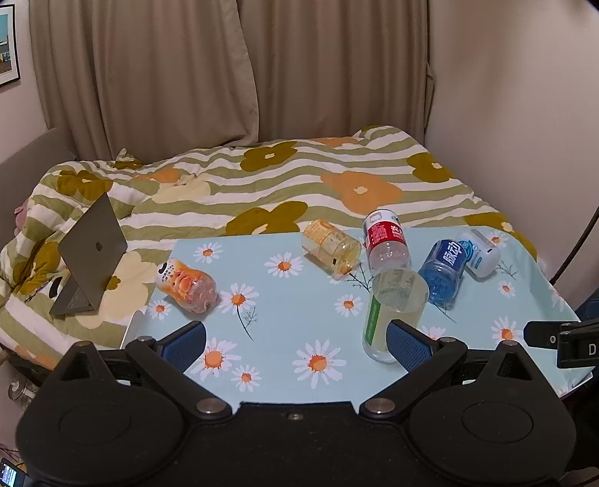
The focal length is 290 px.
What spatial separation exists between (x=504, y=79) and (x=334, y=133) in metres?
0.993

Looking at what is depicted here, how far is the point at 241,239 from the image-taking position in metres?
0.520

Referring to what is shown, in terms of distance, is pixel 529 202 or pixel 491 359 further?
pixel 529 202

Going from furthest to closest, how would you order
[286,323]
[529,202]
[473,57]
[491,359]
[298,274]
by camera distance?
1. [473,57]
2. [529,202]
3. [298,274]
4. [286,323]
5. [491,359]

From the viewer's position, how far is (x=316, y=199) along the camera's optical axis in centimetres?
88.5

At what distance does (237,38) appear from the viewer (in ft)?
3.449

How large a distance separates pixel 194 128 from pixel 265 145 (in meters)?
0.409

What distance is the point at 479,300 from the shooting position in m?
0.380

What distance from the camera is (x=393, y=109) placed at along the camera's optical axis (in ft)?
4.838

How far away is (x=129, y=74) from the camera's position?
1132 mm

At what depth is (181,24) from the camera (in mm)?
996

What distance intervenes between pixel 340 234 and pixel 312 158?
0.773 meters

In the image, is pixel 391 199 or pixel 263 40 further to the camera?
pixel 263 40

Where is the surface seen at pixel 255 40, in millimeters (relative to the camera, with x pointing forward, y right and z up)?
(1123, -208, 993)

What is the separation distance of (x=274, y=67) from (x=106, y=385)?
154.5 centimetres

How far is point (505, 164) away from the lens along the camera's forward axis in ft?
2.901

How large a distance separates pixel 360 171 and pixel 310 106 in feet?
1.934

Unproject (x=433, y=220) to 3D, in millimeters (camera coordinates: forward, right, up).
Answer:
(738, 375, 68)

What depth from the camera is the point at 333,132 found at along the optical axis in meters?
1.554

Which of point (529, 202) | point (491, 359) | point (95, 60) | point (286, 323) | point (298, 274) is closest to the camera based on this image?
point (491, 359)

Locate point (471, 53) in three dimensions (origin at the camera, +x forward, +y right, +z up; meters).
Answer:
(0.879, 0.755, 0.851)

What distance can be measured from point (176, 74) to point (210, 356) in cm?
139.8

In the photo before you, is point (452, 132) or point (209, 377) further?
point (452, 132)
